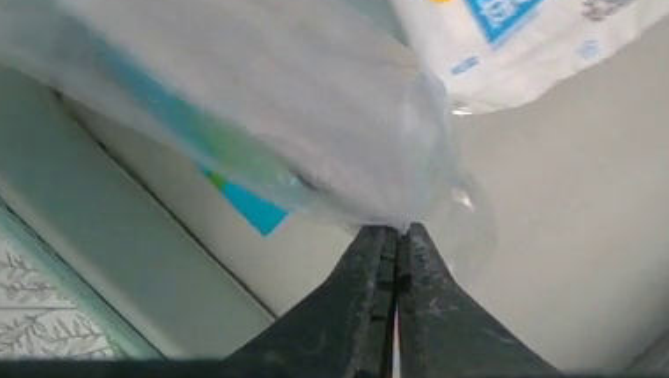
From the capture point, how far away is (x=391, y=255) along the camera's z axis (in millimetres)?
118

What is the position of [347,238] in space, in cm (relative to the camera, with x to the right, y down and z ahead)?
(0.5, 1.7, 27.2)

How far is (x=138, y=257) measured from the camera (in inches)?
8.77

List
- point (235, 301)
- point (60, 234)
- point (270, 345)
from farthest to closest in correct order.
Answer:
point (235, 301) → point (60, 234) → point (270, 345)

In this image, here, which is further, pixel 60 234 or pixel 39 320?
pixel 39 320

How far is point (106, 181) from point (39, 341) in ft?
0.262

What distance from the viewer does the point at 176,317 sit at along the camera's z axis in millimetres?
213

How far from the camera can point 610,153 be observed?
0.880ft

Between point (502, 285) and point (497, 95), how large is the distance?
0.083 metres

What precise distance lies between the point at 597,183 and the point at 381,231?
16.4 cm

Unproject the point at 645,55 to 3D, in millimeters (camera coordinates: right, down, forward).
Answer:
(112, -48, 260)

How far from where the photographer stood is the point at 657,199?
0.894ft

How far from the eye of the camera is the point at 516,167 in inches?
10.57

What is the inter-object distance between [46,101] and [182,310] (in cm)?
8.1

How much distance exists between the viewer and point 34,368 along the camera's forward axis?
0.036 metres

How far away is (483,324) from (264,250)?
18.6 cm

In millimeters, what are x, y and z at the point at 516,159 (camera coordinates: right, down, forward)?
(66, -11, 268)

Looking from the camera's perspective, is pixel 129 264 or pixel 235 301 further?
pixel 235 301

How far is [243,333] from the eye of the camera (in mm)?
247

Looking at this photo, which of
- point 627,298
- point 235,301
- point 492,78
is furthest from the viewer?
point 627,298

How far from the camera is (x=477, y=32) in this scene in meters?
0.221

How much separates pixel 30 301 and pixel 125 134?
74 millimetres
